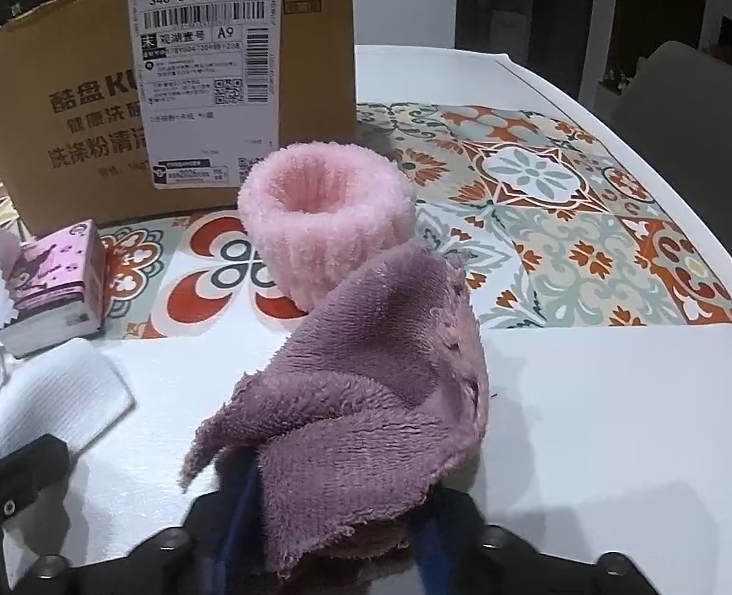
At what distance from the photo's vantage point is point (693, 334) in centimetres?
17.6

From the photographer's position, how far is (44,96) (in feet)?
0.540

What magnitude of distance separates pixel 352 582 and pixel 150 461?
8.1cm

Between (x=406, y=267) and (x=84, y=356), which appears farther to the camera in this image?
(x=84, y=356)

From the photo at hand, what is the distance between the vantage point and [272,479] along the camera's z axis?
0.095 meters

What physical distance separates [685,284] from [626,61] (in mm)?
2477

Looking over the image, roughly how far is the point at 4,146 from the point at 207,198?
0.458 feet

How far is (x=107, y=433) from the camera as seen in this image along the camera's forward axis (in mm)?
135

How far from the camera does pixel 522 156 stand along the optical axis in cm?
29.9

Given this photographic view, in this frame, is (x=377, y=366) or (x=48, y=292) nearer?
(x=377, y=366)

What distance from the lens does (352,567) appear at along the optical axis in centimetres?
10.7

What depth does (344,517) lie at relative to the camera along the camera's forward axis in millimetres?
84

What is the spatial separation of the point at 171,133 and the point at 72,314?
0.106 meters

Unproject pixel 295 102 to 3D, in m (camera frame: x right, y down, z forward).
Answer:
(-0.033, -0.098, 0.196)

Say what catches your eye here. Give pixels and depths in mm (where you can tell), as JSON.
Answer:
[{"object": "mauve fleece towel", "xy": [373, 394], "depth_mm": 104}, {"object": "fluffy pink headband", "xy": [325, 214]}]

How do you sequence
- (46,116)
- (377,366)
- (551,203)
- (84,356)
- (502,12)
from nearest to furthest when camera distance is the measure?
(377,366)
(84,356)
(46,116)
(551,203)
(502,12)

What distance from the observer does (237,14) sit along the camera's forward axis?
0.159 meters

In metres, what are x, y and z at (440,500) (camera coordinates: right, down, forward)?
(0.017, 0.045, 0.088)
